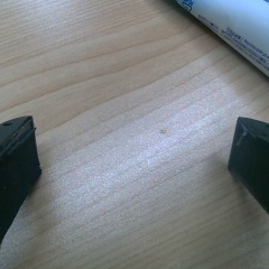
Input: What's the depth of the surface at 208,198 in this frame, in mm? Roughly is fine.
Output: 103mm
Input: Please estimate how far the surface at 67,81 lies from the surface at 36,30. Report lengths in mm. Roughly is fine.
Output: 40mm
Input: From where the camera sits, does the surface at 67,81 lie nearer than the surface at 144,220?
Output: no
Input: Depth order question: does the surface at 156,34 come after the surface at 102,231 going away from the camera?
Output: yes
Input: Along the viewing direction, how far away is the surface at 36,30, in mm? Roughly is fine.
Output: 133mm
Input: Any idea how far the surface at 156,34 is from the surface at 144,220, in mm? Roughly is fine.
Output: 100mm
